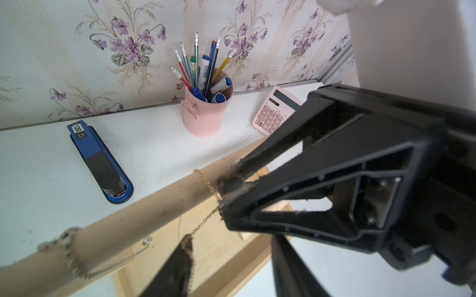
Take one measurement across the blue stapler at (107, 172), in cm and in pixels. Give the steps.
Physical size ≈ 15.4 cm
Opposite edges: (77, 121), (125, 201)
Apparent size = √((125 - 77)² + (201 - 121)²) = 93 px
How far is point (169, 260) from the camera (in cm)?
7.4
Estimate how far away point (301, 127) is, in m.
0.092
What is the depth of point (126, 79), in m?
0.329
